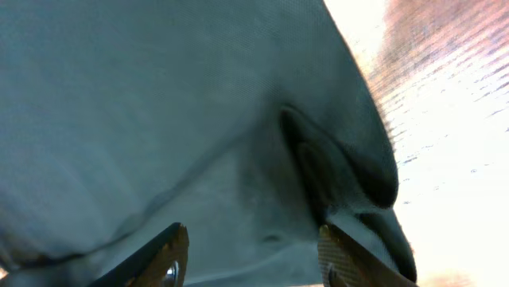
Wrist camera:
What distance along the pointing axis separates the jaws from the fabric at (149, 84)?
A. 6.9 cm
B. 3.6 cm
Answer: A.
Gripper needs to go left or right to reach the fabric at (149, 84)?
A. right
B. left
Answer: B.
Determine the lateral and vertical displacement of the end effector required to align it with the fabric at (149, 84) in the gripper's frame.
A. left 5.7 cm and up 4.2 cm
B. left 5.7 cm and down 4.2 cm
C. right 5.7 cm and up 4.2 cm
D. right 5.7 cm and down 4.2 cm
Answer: A.
